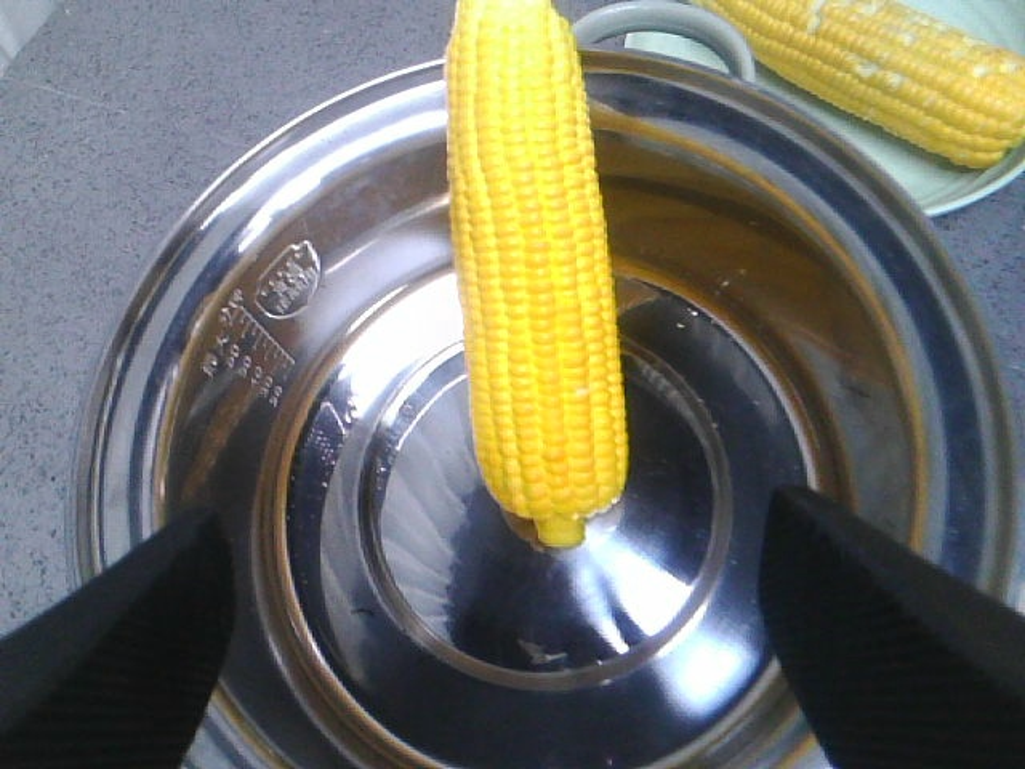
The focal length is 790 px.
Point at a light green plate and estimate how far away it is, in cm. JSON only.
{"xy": [940, 185], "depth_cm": 35.7}
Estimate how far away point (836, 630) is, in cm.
9.7
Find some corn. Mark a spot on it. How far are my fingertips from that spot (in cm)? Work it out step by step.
Where the fingertips would meet: at (496, 546), depth ≈ 12.0 cm
Corn: at (529, 217), depth ≈ 22.7 cm
Forward = object depth - fingertip depth = 22.7 - 12.0 = 10.7 cm
Right of the fingertips ≈ 1.0 cm
Down from the fingertips ≈ -6.8 cm
Straight-line distance = √(forward² + right² + down²) = √(10.7² + 1.0² + (-6.8)²) = 12.7 cm
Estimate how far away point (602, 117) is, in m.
0.256
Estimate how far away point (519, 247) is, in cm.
23.0
